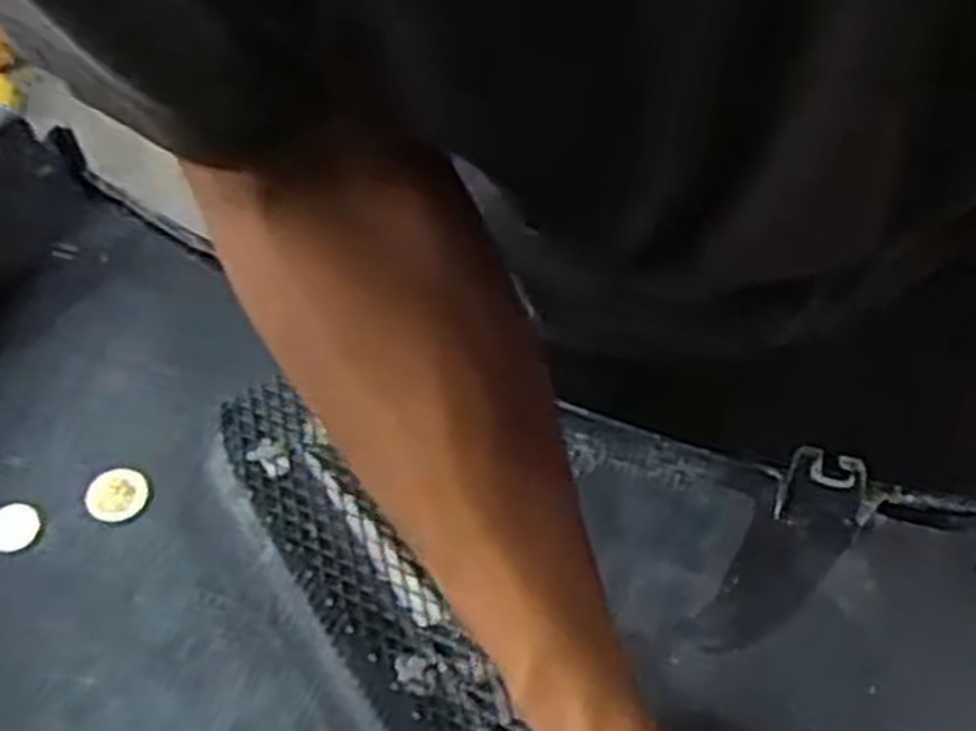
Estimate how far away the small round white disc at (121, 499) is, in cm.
49.9
